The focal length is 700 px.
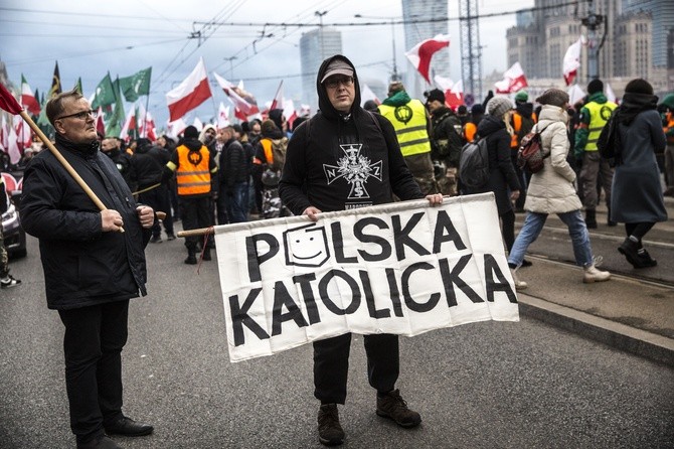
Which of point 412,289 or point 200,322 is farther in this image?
point 200,322

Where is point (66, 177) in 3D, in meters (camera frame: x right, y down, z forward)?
(-1.39, -0.24, 3.60)

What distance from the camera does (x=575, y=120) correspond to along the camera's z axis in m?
13.8

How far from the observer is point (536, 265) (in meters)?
7.59

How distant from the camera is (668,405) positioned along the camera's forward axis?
393cm

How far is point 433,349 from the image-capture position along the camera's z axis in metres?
5.19

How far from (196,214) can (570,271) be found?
5.48 metres

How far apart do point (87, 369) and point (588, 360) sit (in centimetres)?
321

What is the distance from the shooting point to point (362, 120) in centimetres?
385

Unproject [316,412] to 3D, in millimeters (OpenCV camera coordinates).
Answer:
(-122, 1114, 4137)

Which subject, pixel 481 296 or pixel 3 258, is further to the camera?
pixel 3 258

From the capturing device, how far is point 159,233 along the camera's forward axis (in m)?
13.0

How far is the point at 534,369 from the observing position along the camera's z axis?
4625 millimetres

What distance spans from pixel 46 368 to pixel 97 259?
82.5 inches

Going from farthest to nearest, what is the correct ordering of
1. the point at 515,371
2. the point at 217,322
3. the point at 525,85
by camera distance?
the point at 525,85 > the point at 217,322 > the point at 515,371

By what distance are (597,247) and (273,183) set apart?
5.20m

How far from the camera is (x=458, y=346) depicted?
520cm

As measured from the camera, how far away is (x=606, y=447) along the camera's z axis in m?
3.46

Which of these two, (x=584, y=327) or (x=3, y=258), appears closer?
(x=584, y=327)

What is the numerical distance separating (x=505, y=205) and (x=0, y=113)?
20.8 meters

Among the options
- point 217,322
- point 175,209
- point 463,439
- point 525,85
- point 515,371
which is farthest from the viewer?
point 525,85

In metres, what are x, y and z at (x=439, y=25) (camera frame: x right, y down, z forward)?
(10.73, -20.88, 73.25)

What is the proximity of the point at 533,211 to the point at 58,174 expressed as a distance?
178 inches
